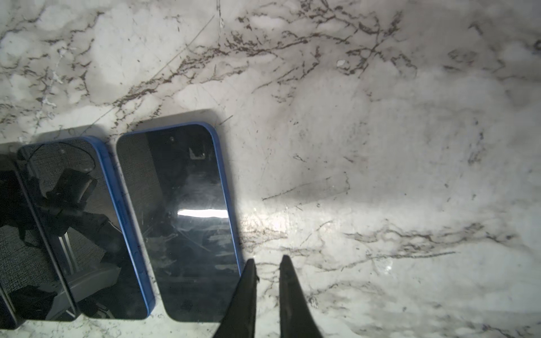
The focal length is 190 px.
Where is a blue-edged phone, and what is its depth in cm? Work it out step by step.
Location: (66, 170)
Opposite edges: (56, 141), (115, 318)
Size in pixels = sqrt((115 - 56)^2 + (318 - 141)^2) = 187 px
True size: about 14.5 cm
Distance = focal length * true size / size in pixels = 190 * 14.5 / 187 = 14.7 cm
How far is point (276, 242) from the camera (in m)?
0.138
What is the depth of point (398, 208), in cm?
12.2
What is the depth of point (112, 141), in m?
0.138
